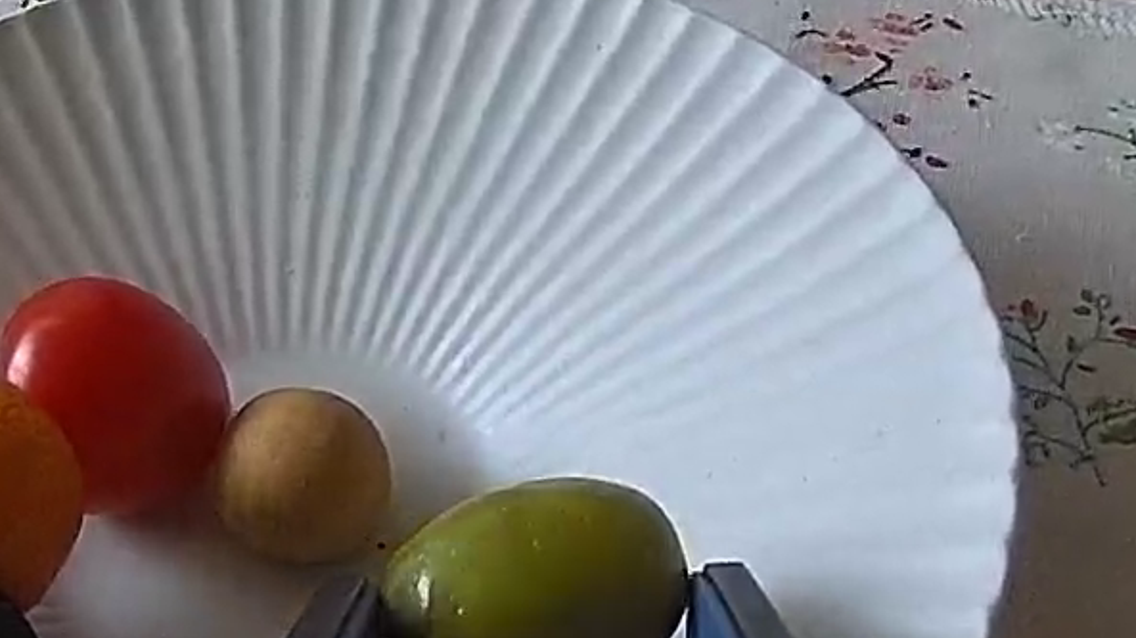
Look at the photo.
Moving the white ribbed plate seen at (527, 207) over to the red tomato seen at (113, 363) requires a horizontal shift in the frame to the left.
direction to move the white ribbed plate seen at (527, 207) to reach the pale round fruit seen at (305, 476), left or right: left
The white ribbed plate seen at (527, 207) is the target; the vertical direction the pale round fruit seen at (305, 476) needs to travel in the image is up.
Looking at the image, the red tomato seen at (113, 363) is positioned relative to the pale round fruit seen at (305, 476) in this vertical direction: up.
